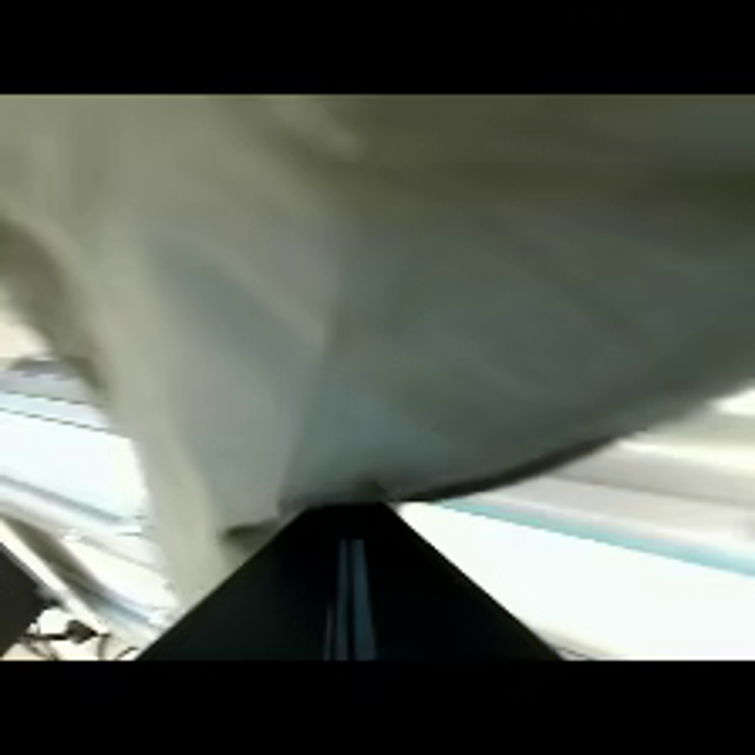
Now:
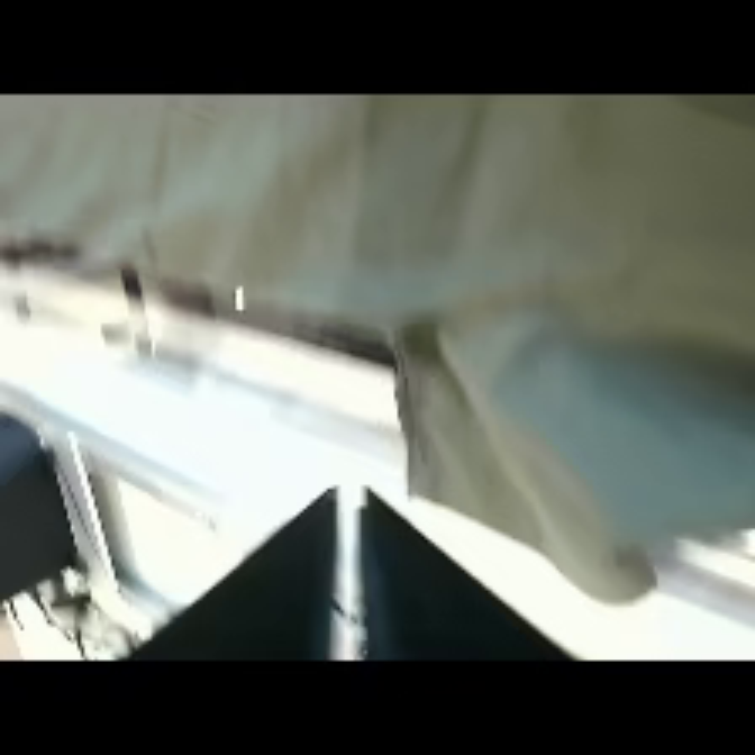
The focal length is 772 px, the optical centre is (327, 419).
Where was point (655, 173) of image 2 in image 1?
out of view
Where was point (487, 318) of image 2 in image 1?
[57, 172]
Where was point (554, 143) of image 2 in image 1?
out of view
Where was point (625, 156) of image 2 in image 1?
out of view
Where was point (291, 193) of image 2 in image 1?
out of view
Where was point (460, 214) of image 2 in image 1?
out of view
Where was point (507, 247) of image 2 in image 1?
out of view
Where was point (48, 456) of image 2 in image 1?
out of view
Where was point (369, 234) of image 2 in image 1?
out of view
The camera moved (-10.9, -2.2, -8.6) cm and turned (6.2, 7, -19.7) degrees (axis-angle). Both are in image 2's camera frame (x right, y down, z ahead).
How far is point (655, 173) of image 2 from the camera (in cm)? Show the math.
In image 1: out of view, so can't triangulate
Depth: about 20.0 cm
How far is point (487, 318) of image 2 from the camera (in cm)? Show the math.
In image 1: (57, 172)
Lens distortion: small
With the camera's turn undone = (57, 172) rotated by (-6.2, -7, 19.7) degrees = (48, 159)
Shift in x = 48 - 487 = -439 px
Pixels from centre = 48 - 327 = -279 px
Depth = (focal length * move right - pixels from centre * move ahead) / shift = (772 * (-10.9) - (-279) * (-8.6)) / (-439) = (-8414.8 - 2399.4) / (-439) = -10814.2 / (-439) = 24.6 cm
